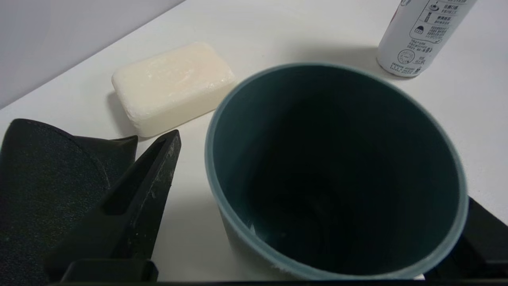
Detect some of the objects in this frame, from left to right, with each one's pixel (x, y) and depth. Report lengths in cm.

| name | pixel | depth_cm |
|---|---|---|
| white soap bar | [158, 94] | 19.4 |
| dark green cup | [314, 171] | 13.1 |
| white can | [418, 29] | 20.8 |

